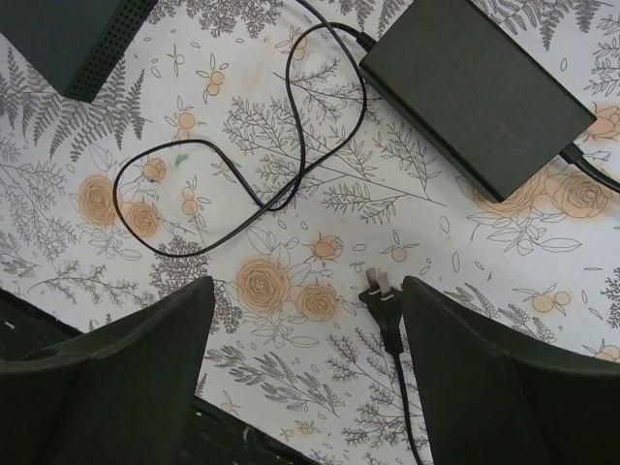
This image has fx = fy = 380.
If the left side of the image is trimmed away right up to the gripper, is the black power adapter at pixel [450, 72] removed?

No.

Which of the gripper's sides, right or left, faces the black plug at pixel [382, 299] from the wrist camera's view?

Right.

To close the sideways distance to the black power adapter, should the arm shift right or left as seen by the wrist camera?

Right.

